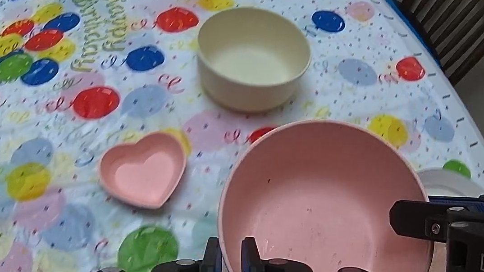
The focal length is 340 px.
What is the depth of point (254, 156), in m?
0.18
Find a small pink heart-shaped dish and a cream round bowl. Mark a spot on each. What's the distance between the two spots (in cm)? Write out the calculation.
Small pink heart-shaped dish: at (143, 175), depth ≈ 29.5 cm
Cream round bowl: at (254, 59), depth ≈ 36.2 cm
Gap in the image plane ≈ 16.3 cm
Depth gap = 36.2 - 29.5 = 6.7 cm
Distance = sqrt(gap in the image plane^2 + depth gap^2) = sqrt(16.3^2 + 6.7^2) = 17.6 cm
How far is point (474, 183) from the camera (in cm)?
29.4
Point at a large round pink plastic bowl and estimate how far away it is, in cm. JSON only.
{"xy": [321, 203], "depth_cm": 19.6}
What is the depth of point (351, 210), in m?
0.20
